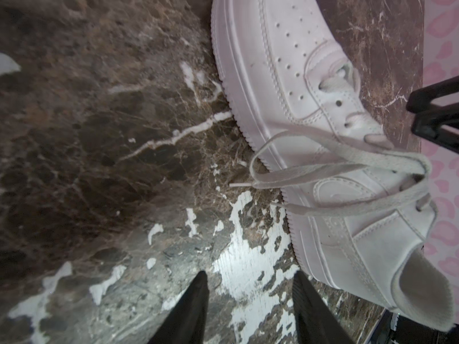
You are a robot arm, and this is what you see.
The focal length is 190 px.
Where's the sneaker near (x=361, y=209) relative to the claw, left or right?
right
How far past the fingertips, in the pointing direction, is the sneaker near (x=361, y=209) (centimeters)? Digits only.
3.9
